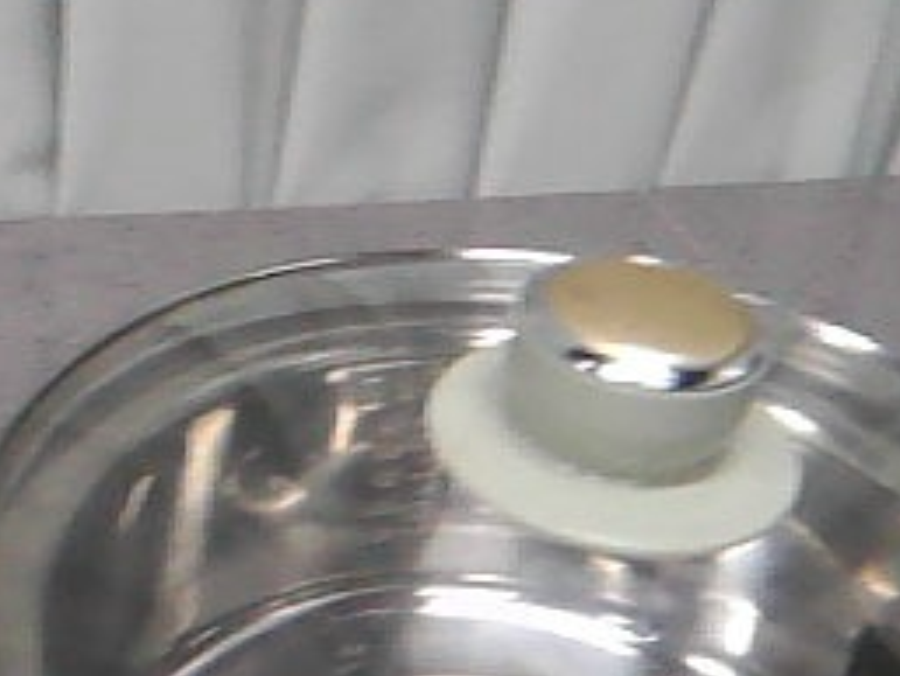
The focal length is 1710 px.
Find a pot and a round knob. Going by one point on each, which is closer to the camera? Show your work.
Pot: pixel (393, 618), depth ≈ 43.9 cm
Round knob: pixel (632, 369), depth ≈ 29.1 cm
Compare the depths: 29.1 < 43.9
Answer: round knob
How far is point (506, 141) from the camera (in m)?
0.77
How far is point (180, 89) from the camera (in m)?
0.70
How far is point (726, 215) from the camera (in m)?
0.79
